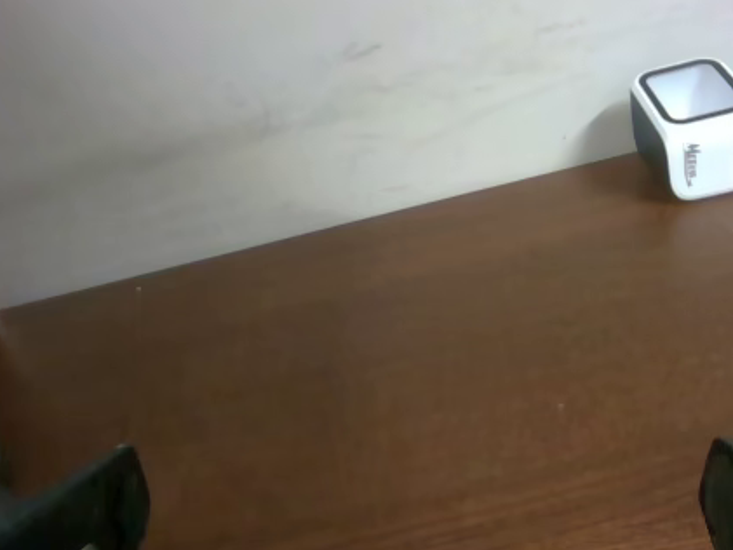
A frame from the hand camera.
Query: Distance from camera: which is greater, the surface at column 533, row 429 or the surface at column 209, row 30?
Result: the surface at column 209, row 30
Query: please estimate depth for the surface at column 725, row 460
Result: ~84 mm
Query: How far away does the surface at column 230, row 94 sit from the point where this was shot?
Result: ~601 mm
Query: Estimate the camera's range to the surface at column 61, row 72.
Result: ~602 mm
Query: How far back from the lens is the surface at column 495, row 331?
Result: ~404 mm
Query: does the surface at column 721, row 281 exceed 600 mm in distance from the camera
Return a boolean.
Result: false
Query: Taking depth into account, what's the distance between the surface at column 61, row 72 and the surface at column 721, row 281?
Result: ~636 mm
Query: Let me check the distance from the surface at column 725, row 460 to the surface at column 209, row 30.
Result: ~593 mm
